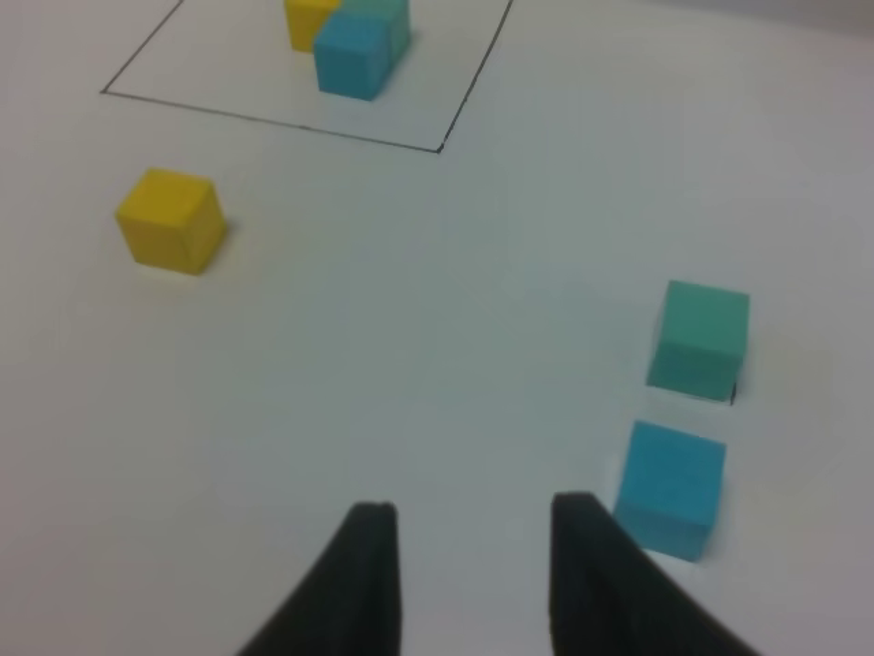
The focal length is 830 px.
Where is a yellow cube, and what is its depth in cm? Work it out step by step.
Position in the image: (171, 219)
Edge pixels: (118, 209), (224, 232)
Size in the image = sqrt((224 - 118)^2 + (232 - 209)^2) = 108 px
Real size: about 5.6 cm
Depth = focal length * real size / size in the image = 830 * 5.6 / 108 = 43.0 cm
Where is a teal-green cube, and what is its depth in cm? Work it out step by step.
Position in the image: (705, 320)
Edge pixels: (690, 393), (714, 287)
Size in the image = sqrt((714 - 690)^2 + (393 - 287)^2) = 109 px
Real size: about 5.3 cm
Depth = focal length * real size / size in the image = 830 * 5.3 / 109 = 40.4 cm
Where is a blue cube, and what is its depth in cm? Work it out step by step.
Position in the image: (665, 509)
Edge pixels: (655, 549), (684, 434)
Size in the image = sqrt((684 - 655)^2 + (549 - 434)^2) = 119 px
Real size: about 5.0 cm
Depth = focal length * real size / size in the image = 830 * 5.0 / 119 = 34.9 cm
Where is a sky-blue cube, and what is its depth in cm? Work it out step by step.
Position in the image: (353, 44)
Edge pixels: (314, 56), (389, 56)
Size in the image = 389 - 314 = 75 px
Real size: about 5.0 cm
Depth = focal length * real size / size in the image = 830 * 5.0 / 75 = 55.3 cm
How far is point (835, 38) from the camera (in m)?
0.603
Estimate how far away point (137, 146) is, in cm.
52.2
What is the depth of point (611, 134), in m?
0.534
